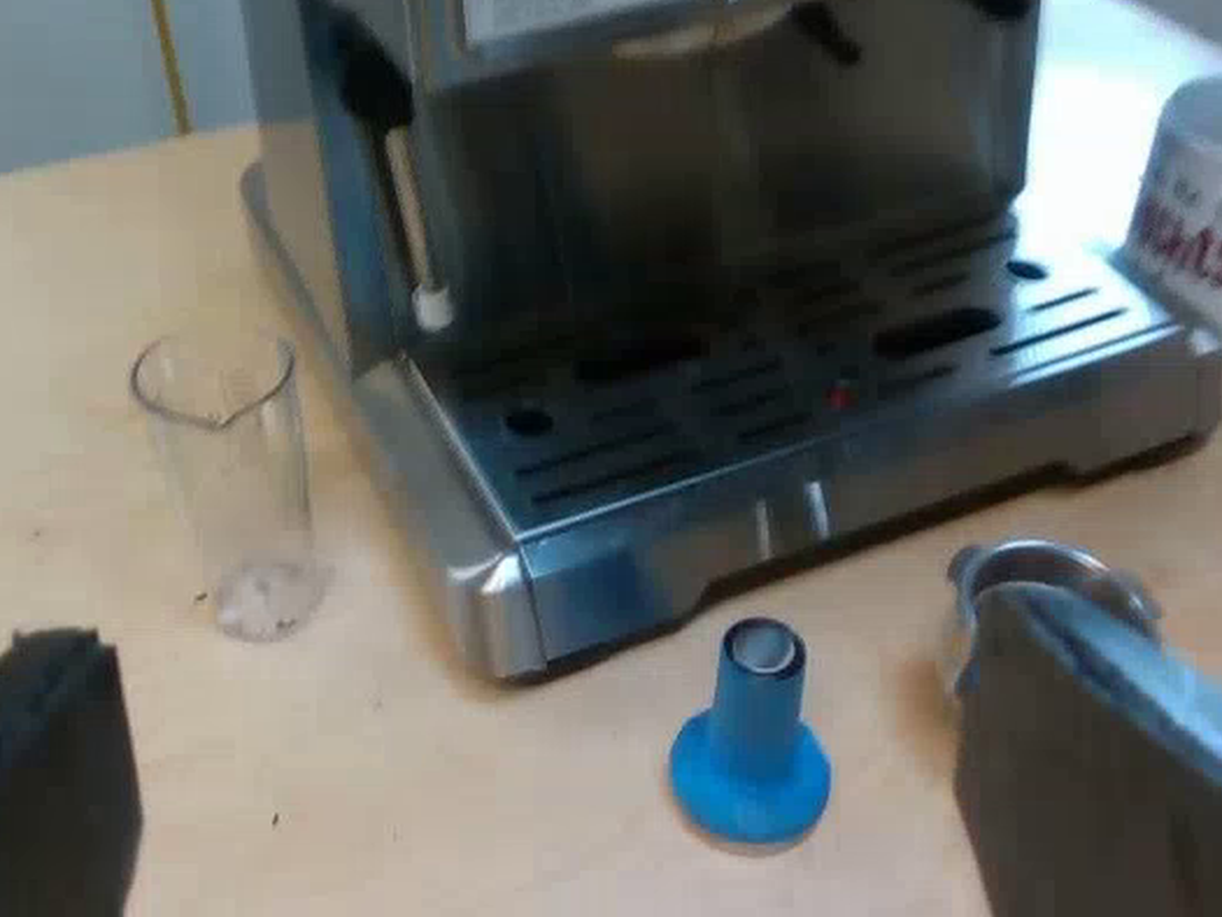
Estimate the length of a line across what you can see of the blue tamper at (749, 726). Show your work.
Actual span ~ 7.3 cm
Edges: (749, 620), (749, 846)
Span in pixels = 846 - 620 = 226 px
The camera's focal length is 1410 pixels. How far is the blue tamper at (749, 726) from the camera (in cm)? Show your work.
Depth = focal length * actual span / span in pixels = 1410 * 7.3 / 226 = 45.5 cm
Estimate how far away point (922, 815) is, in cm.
44.9
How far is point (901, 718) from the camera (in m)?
0.479
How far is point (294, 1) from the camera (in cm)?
46.6
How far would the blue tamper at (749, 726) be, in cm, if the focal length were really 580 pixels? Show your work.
Depth = focal length * actual span / span in pixels = 580 * 7.3 / 226 = 18.7 cm
